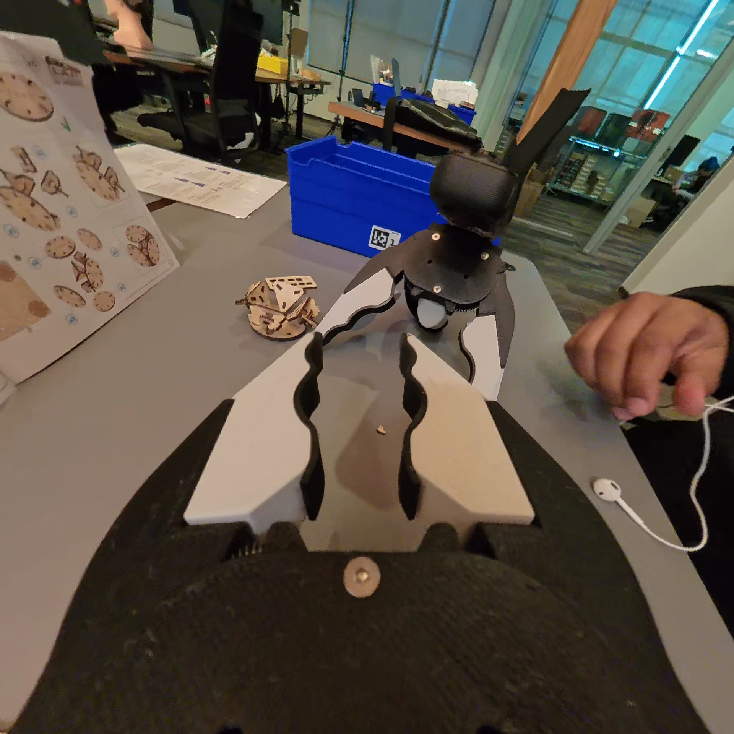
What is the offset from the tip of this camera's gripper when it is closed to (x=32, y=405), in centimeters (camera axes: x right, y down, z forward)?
(-20.6, 3.8, 3.7)

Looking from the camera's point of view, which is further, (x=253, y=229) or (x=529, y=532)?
(x=253, y=229)

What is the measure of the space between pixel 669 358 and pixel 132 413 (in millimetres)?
357

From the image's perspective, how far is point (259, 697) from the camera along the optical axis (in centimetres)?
3.9

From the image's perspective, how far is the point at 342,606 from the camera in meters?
0.05

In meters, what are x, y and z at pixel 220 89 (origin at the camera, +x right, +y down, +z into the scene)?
(-0.784, -1.483, 1.647)

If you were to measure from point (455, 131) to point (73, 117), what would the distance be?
1.47 meters

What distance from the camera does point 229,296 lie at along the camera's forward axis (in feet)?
1.02

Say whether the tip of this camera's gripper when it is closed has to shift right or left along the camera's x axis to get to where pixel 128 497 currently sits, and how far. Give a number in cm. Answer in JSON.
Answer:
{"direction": "left", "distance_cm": 12.8}

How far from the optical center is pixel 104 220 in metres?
0.25

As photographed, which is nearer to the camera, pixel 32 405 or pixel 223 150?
pixel 32 405

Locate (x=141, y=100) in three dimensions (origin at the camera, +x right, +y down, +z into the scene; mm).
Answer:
(-1510, -1787, 2064)

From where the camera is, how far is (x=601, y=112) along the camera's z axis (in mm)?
4497

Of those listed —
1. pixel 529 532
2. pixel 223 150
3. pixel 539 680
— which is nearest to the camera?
pixel 539 680

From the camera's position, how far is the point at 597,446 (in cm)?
27.2

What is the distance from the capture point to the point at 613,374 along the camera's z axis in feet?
0.75

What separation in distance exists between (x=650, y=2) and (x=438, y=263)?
676.4cm

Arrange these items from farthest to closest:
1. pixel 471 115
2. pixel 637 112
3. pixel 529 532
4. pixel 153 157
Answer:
pixel 637 112 → pixel 471 115 → pixel 153 157 → pixel 529 532

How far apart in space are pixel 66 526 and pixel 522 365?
377 millimetres

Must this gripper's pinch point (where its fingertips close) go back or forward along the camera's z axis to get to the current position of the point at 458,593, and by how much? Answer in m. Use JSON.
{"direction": "back", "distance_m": 0.104}

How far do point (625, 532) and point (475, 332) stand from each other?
0.17m

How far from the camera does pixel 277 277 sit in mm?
358

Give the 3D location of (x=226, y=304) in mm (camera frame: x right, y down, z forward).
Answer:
(-138, -61, 302)

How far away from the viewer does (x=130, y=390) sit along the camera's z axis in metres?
0.21

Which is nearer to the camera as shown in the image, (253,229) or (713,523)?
(713,523)

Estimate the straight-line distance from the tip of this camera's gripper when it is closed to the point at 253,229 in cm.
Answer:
36.9

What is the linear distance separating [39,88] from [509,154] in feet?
8.71
